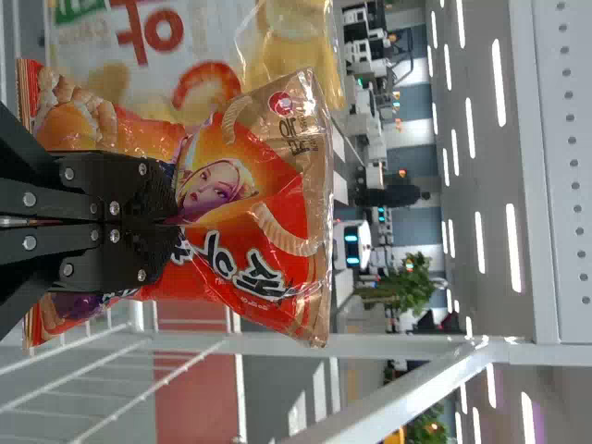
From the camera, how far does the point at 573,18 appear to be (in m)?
0.249

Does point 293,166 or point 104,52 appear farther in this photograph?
point 104,52

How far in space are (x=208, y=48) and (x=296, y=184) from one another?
149 millimetres

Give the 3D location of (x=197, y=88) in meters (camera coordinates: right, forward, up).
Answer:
(-0.072, 0.254, 0.092)

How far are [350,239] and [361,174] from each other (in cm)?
408.6

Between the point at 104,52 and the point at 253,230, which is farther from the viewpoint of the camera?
the point at 104,52

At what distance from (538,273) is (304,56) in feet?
0.739

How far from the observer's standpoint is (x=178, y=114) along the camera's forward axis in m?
0.265

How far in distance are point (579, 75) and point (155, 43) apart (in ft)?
0.953

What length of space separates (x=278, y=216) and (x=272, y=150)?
0.104ft

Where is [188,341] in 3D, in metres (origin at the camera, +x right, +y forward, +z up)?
(-0.104, 0.336, -0.113)

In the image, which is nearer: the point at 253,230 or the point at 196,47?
the point at 253,230

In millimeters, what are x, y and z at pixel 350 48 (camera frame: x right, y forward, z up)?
(1023, 7442, 3525)

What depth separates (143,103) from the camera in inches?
10.19

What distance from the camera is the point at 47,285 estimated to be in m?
0.106

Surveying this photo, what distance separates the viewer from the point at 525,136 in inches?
10.10

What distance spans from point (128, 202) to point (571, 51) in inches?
11.68

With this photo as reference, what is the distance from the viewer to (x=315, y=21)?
0.249 meters

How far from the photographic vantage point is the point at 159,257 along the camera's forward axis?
0.479 feet

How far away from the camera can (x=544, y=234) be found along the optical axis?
25.5 centimetres

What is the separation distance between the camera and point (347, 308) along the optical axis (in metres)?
5.872
